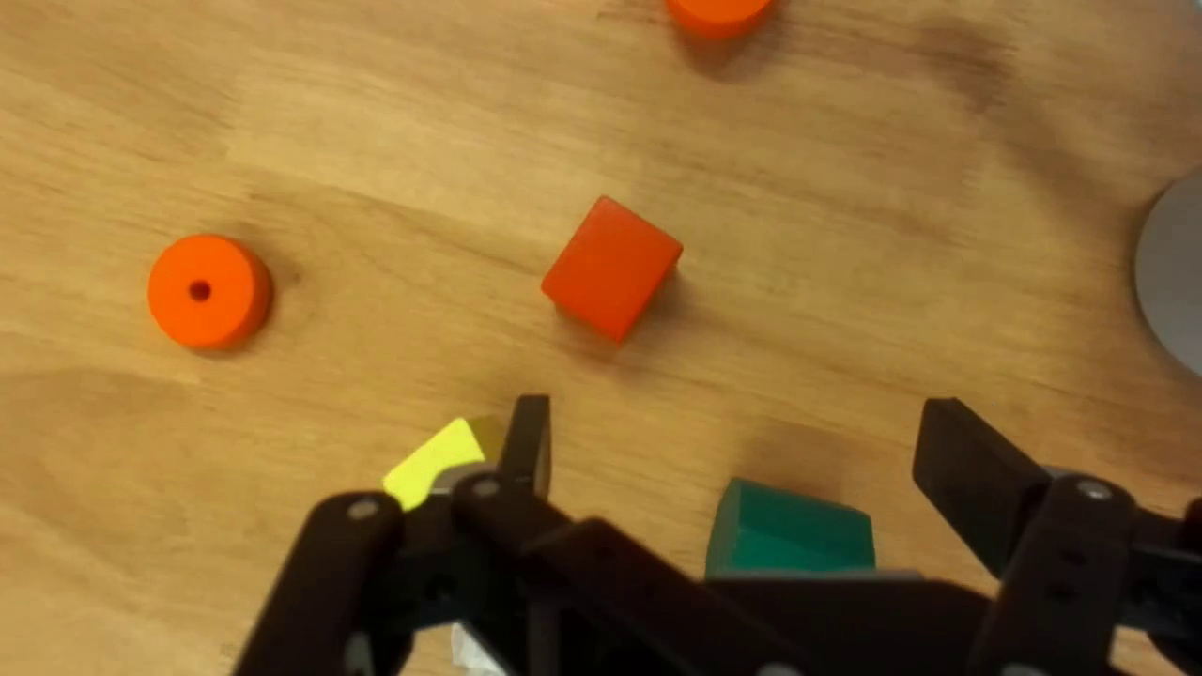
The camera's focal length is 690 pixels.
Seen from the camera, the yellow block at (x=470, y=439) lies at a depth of 0.187 metres.
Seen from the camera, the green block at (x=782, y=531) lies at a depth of 0.182 metres.
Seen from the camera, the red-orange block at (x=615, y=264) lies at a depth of 0.190 metres.
